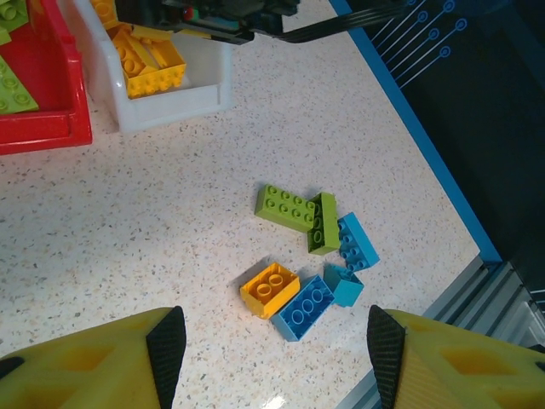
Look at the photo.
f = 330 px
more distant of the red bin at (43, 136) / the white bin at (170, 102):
The white bin.
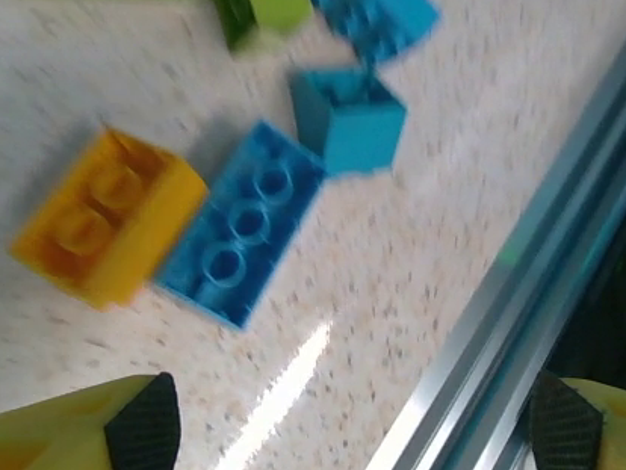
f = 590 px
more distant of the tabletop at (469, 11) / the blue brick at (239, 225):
The tabletop.
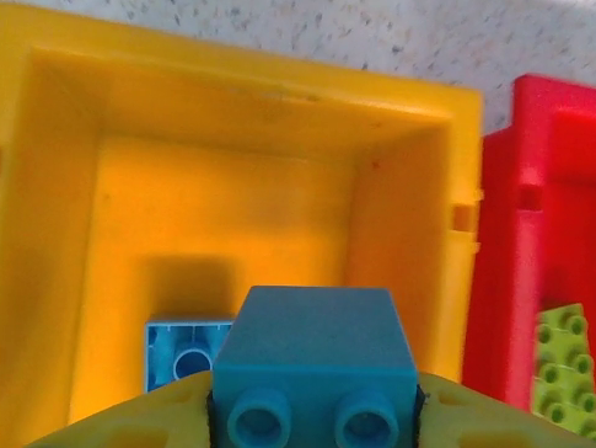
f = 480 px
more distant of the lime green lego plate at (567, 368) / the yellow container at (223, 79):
The lime green lego plate.
